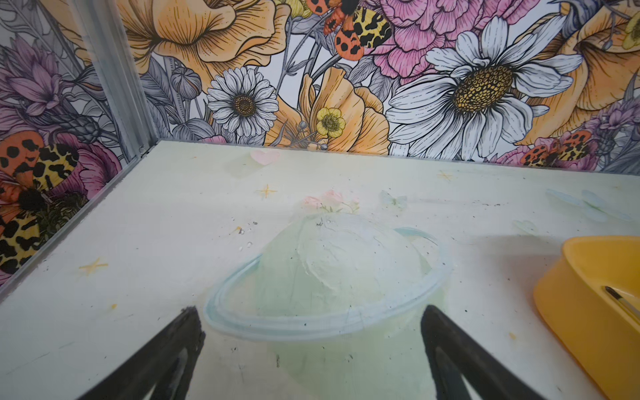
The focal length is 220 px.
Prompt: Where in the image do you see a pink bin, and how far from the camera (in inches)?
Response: The camera can't see the pink bin from here.

